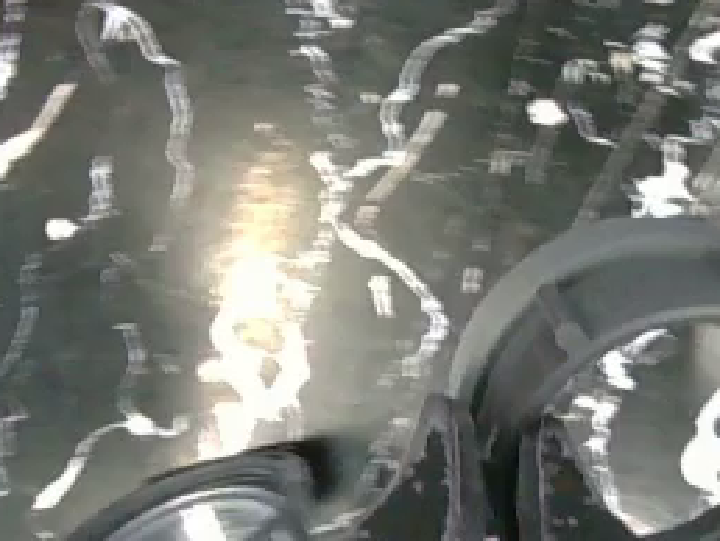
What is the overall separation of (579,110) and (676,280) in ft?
0.46

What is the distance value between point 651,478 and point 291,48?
0.485 feet

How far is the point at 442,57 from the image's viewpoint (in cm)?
28.4

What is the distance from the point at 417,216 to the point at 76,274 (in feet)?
0.32

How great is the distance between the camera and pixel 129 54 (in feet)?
1.00

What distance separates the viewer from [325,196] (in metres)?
0.29

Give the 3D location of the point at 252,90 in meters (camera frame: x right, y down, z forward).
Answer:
(-0.028, -0.048, 0.297)

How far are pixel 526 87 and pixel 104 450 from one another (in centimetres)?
15.3

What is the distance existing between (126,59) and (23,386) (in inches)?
3.75

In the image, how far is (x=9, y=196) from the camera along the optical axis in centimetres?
31.6

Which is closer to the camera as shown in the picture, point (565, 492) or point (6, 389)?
point (565, 492)

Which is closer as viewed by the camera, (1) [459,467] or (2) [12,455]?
(1) [459,467]

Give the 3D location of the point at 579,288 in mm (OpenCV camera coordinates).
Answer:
(30, 2, 147)

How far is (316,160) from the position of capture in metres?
0.29

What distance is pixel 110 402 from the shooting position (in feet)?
1.03

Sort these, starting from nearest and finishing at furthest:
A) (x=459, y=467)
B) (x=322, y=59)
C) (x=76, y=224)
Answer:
1. (x=459, y=467)
2. (x=322, y=59)
3. (x=76, y=224)

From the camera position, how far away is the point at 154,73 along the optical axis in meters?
0.30

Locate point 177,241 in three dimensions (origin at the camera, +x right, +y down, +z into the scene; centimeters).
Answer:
(-4.8, -0.8, 30.6)

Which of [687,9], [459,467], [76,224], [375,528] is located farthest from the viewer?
[76,224]

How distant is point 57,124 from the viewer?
1.019 feet

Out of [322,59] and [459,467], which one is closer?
[459,467]

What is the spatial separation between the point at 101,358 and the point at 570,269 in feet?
0.63

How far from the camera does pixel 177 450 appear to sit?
1.021 ft
